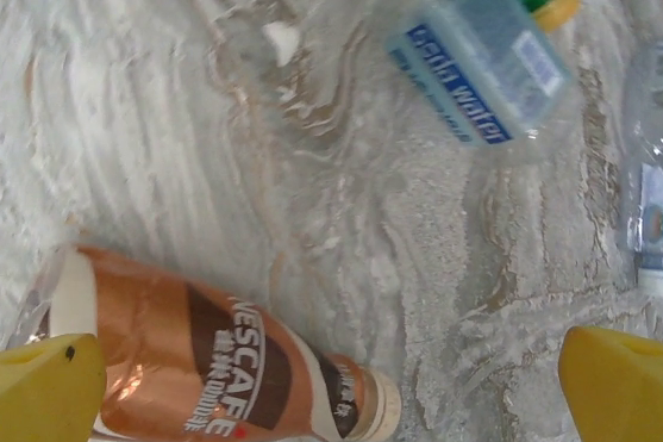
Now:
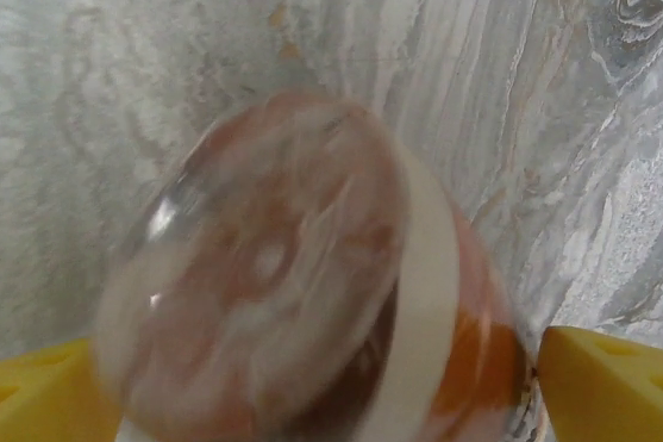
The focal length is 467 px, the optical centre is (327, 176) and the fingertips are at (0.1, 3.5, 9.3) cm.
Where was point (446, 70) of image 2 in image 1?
[190, 203]
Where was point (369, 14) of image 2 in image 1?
[123, 196]
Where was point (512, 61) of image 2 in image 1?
[235, 180]
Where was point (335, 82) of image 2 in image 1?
[119, 236]
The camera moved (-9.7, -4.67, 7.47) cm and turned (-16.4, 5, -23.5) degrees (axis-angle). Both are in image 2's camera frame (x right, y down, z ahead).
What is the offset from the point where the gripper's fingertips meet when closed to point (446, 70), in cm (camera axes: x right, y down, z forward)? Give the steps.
Match in image 1: (190, 203)
Lens distortion: small
Corrected for the turn = (190, 203) rotated by (16.4, -5, 23.5) degrees = (167, -1)
Parallax in x = 167 - 446 = -279 px
Pixels from centre = 167 - 327 = -160 px
Depth = (focal length * move right - pixels from centre * move ahead) / parallax = (467 * (-9.7) - (-160) * 7.47) / (-279) = (-4529.9 - (-1195.2)) / (-279) = -3334.7 / (-279) = 12.0 cm
Right of the camera = (x - centre x) * depth / focal length = (446 - 327) * 12.0 / 467 = 3.1 cm
Down from the camera = (y - centre y) * depth / focal length = (70 - 176) * 12.0 / 467 = -2.7 cm
From the fingertips = (right, down, depth) - fingertips = (3.1, -2.7, 12.0) - (0.1, 3.5, 9.3) = (3.0, -6.2, 2.7) cm
Between the fingers? no
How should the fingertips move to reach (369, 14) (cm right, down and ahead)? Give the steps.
Match in image 1: (123, 196)
Lens distortion: small
Corrected for the turn = (123, 196) rotated by (16.4, -5, 23.5) degrees = (99, -41)
Parallax in x = 99 - 369 = -270 px
Pixels from centre = 99 - 327 = -228 px
Depth = (focal length * move right - pixels from centre * move ahead) / parallax = (467 * (-9.7) - (-228) * 7.47) / (-270) = (-4529.9 - (-1703.16)) / (-270) = -2826.74 / (-270) = 10.5 cm
Right of the camera = (x - centre x) * depth / focal length = (369 - 327) * 10.5 / 467 = 0.9 cm
Down from the camera = (y - centre y) * depth / focal length = (14 - 176) * 10.5 / 467 = -3.6 cm
From the fingertips = (right, down, depth) - fingertips = (0.9, -3.6, 10.5) - (0.1, 3.5, 9.3) = (0.8, -7.1, 1.2) cm
Between the fingers? no
